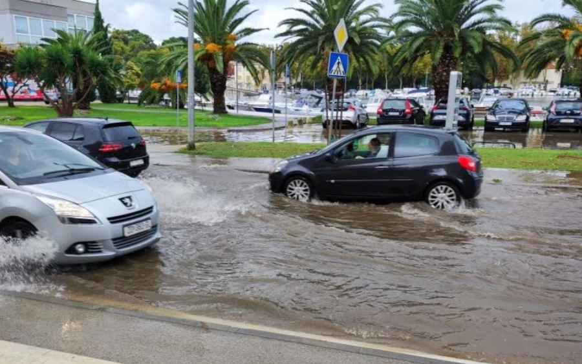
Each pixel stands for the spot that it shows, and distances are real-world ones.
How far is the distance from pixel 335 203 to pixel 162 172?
5680mm

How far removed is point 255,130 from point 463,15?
12.3 meters

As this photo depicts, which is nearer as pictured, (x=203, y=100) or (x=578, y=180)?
(x=578, y=180)

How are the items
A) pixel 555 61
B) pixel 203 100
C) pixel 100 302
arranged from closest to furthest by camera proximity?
pixel 100 302
pixel 555 61
pixel 203 100

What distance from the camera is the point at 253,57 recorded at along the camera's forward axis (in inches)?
1367

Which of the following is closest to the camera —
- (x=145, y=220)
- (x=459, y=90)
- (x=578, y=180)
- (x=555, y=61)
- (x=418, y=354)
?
(x=418, y=354)

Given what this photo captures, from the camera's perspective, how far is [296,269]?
623 centimetres

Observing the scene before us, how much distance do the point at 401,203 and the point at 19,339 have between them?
6715 millimetres

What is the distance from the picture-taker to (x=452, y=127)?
15.1 meters

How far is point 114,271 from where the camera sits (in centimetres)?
604

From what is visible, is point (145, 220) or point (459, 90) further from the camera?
point (459, 90)

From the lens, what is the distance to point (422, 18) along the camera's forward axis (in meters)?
27.6

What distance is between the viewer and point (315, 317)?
492 cm

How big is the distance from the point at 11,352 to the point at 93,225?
1974 mm

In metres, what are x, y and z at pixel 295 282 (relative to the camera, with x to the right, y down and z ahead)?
(0.05, 1.11, 5.79)

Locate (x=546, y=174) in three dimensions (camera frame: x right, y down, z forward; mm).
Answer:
(6147, -171, 12664)

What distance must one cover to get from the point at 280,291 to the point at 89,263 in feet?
7.38

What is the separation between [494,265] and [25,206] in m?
5.44

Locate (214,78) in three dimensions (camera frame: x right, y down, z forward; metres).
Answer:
(-5.12, -6.91, 35.09)

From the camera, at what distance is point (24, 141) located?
673 centimetres

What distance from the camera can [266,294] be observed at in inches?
215

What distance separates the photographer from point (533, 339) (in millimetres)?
4523

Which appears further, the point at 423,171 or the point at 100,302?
the point at 423,171
